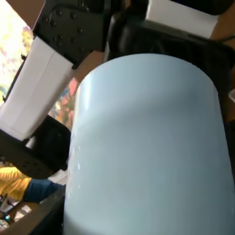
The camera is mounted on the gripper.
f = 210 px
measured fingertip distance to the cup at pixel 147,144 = 3.8 centimeters
